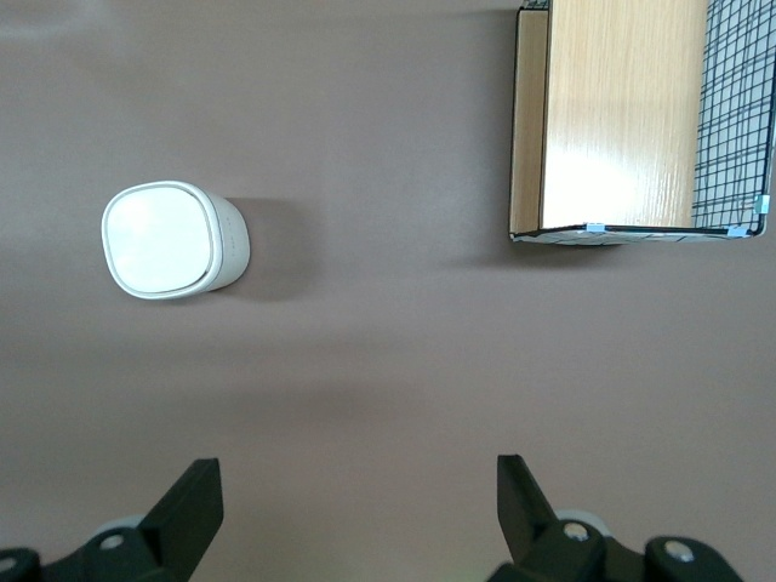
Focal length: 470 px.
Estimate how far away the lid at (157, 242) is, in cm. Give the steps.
Actual size ≈ 11.9 cm
Opposite edges: (148, 186), (166, 291)
Size in the image = √((166 - 148)² + (291 - 186)²) = 107 px
Depth = focal length × actual size / size in the image = 470 × 11.9 / 107 = 52.3 cm
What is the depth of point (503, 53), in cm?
61.2
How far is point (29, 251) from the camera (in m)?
0.659
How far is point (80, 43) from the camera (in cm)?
62.4
